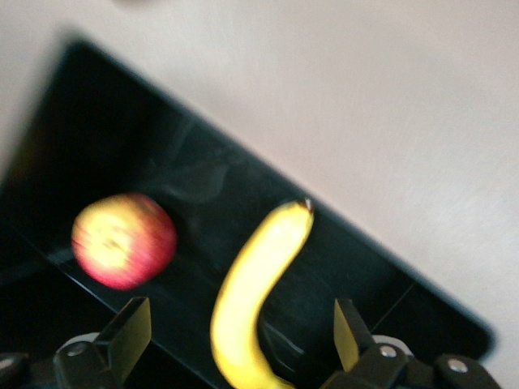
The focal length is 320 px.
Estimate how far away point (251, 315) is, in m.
0.262
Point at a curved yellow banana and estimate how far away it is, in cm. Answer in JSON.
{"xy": [257, 283], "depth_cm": 25.3}
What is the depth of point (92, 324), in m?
0.303
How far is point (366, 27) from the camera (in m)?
0.253
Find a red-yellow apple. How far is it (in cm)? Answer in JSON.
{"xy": [124, 241], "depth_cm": 23.9}
